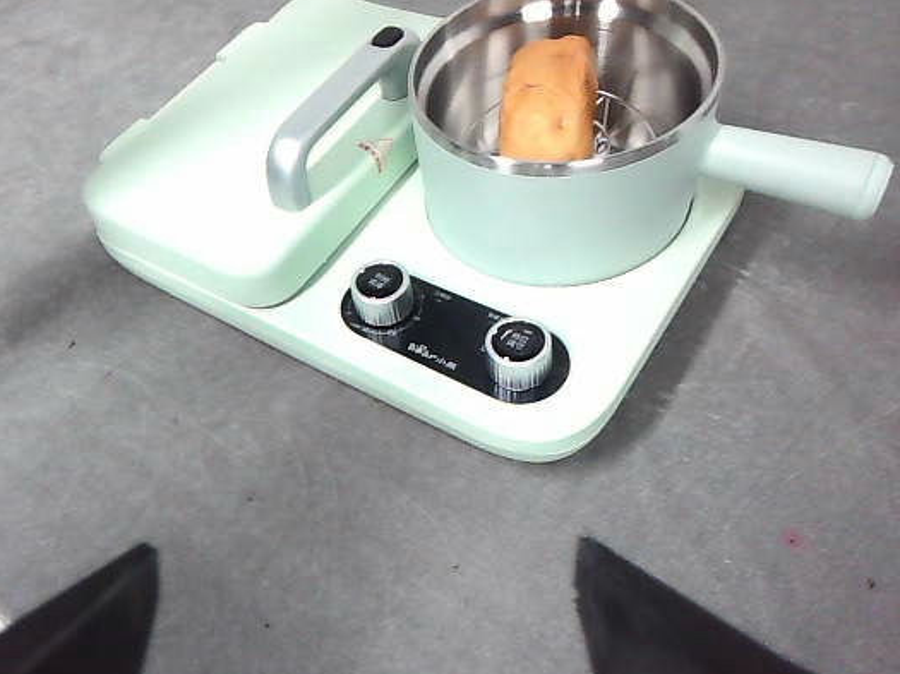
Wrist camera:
Q: Does a band rising from the image's bottom edge touch the steel handle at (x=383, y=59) before it touches the lid?
Options: no | yes
A: no
Q: In the camera's view, shifting the gripper which way, left or right, would narrow the sideways gap to the lid?
Options: left | right
A: left
Q: If this photo were rotated a quarter turn clockwise, would the orange-brown potato end up below or above the lid?
Options: below | above
A: below
Q: As a shutter curtain closes across the frame starting from the left, which is hidden last, the steel handle or the orange-brown potato?
Options: the steel handle | the orange-brown potato
A: the orange-brown potato
Q: Turn the image a quarter turn counterclockwise. Which of the lid or the steel handle would then be further right?
Options: the lid | the steel handle
A: the lid
